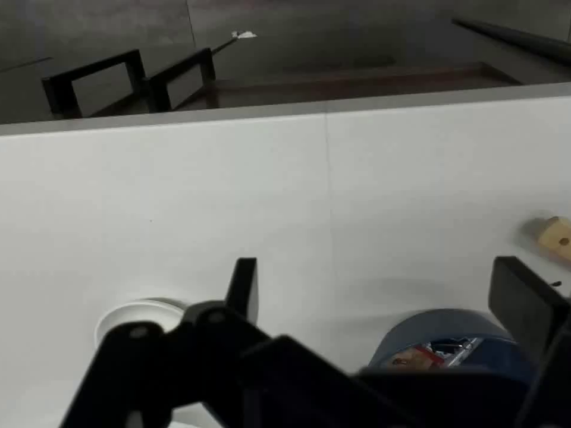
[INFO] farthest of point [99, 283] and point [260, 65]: point [260, 65]
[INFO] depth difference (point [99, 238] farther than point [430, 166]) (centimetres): 7
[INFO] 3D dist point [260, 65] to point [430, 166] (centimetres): 97
